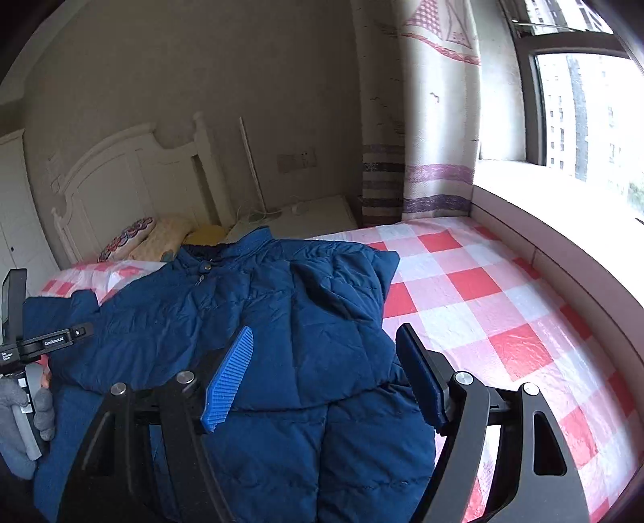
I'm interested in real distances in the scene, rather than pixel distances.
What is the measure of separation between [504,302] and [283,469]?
268 mm

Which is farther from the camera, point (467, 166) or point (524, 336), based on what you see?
point (467, 166)

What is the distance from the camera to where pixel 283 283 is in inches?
10.52

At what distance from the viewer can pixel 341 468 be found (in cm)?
11.2

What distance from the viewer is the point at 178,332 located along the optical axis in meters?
0.229

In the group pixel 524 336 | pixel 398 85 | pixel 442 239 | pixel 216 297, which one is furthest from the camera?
pixel 398 85

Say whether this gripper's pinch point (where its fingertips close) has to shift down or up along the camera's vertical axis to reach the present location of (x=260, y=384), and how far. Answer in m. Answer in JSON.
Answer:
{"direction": "down", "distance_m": 0.049}

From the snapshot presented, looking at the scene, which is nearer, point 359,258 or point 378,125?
point 359,258

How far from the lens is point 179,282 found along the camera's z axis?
13.91 inches

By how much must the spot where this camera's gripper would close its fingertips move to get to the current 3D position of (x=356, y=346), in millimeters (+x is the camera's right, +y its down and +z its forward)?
(23, 24, 47)

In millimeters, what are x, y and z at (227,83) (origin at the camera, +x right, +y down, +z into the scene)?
(-425, -795, 808)

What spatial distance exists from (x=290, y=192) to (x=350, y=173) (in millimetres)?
288

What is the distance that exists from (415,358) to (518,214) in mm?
322

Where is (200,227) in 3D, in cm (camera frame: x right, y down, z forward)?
(-60.0, -18.5, 109.0)

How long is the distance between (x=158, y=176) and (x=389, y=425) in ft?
4.308

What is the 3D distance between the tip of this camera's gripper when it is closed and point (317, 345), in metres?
0.058

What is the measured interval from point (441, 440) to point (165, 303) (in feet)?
1.132

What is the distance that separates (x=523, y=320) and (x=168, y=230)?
120.7 centimetres

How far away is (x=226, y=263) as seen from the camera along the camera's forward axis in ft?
1.155

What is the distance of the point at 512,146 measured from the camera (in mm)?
534

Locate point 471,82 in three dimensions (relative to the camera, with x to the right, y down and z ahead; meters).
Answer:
(0.248, -0.308, 0.274)

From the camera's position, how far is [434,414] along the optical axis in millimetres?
60

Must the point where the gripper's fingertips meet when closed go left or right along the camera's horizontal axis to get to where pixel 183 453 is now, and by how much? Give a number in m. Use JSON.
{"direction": "left", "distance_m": 0.035}

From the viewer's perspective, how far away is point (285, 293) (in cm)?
25.2

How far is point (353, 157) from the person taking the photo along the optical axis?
103.6 centimetres

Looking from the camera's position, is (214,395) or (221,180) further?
(221,180)

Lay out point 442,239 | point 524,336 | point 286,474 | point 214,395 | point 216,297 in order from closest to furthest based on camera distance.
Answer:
point 214,395 < point 286,474 < point 524,336 < point 216,297 < point 442,239
